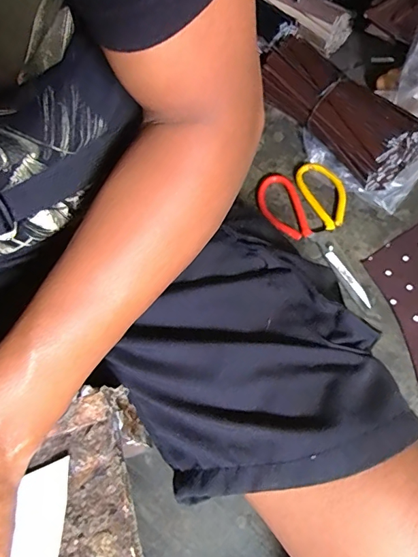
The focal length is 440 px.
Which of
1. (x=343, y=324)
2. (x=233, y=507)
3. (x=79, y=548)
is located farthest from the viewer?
(x=233, y=507)

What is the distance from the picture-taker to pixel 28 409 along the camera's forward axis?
246 mm

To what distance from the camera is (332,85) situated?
550 millimetres

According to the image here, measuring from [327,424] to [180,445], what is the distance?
120 mm

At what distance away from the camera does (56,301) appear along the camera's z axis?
9.98 inches

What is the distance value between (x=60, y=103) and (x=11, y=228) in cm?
9.5

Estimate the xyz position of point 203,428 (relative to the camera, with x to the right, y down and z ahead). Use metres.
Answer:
(-0.004, 0.108, 0.325)

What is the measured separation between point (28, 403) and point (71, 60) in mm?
199

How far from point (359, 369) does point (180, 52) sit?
229 mm

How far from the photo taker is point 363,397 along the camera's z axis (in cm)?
29.4

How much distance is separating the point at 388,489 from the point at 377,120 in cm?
41.1

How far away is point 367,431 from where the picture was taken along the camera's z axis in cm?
28.1

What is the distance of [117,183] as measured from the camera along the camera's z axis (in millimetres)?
264

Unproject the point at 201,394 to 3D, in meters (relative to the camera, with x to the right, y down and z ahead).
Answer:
(-0.005, 0.082, 0.317)

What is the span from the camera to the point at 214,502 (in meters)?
0.427

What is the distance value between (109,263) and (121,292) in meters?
0.018

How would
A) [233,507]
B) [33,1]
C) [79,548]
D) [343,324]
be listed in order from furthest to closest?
1. [233,507]
2. [343,324]
3. [79,548]
4. [33,1]

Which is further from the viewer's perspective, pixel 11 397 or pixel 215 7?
pixel 11 397

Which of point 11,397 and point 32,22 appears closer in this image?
point 32,22

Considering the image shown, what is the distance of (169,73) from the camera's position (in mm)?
223

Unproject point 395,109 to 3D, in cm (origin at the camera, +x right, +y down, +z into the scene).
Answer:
(22.2, -20.1, 51.8)

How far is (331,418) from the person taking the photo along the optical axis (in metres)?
0.286
